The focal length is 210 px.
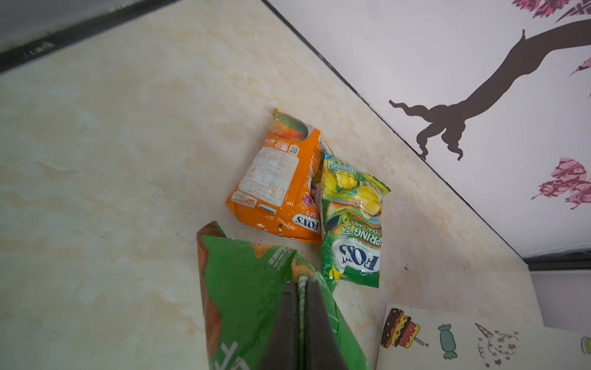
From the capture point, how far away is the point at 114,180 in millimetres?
197

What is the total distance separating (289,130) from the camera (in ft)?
0.899

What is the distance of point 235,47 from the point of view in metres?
0.342

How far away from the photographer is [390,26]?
414 millimetres

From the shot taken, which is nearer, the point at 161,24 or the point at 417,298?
the point at 161,24

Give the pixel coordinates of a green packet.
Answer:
(246, 288)

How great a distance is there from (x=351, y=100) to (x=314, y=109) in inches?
4.97

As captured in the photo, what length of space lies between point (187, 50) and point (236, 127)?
12.4 centimetres

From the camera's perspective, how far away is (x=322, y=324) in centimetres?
6.7

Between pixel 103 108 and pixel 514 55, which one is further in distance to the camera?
pixel 514 55

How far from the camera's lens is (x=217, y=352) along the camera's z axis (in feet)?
0.308

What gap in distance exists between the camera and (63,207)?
173 millimetres

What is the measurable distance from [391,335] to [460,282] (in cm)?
28.0

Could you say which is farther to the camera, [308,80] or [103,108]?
[308,80]

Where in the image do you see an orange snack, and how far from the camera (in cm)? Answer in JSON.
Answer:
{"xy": [278, 185], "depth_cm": 24.8}

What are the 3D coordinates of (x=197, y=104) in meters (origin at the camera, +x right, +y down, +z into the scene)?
(-0.132, -0.088, 0.270)

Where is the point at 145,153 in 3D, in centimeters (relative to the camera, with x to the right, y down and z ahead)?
(-16.3, -2.3, 21.8)

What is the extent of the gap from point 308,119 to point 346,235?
0.203 meters

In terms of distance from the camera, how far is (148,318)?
17.4 centimetres
